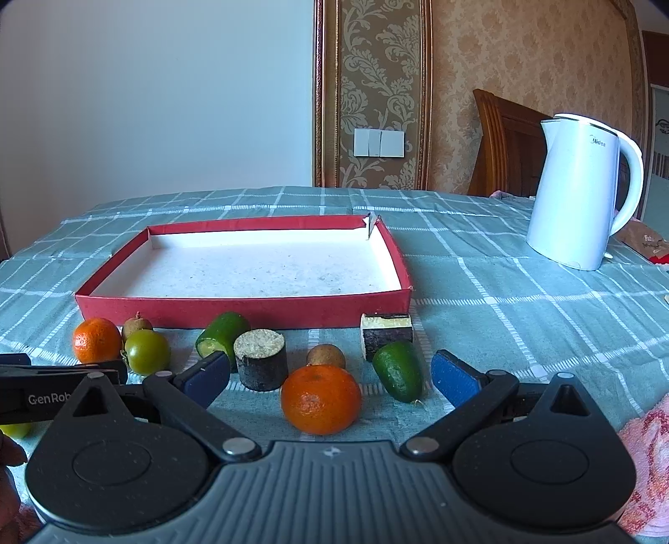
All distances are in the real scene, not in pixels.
* **line length point (443,146) to point (344,274):** 94.7 cm
* **point (356,37) depth value:** 74.5 cm
* **d(point (356,37), point (453,317)):** 90.4 cm
* **sensor-to-point (201,188) distance:** 89.6 cm
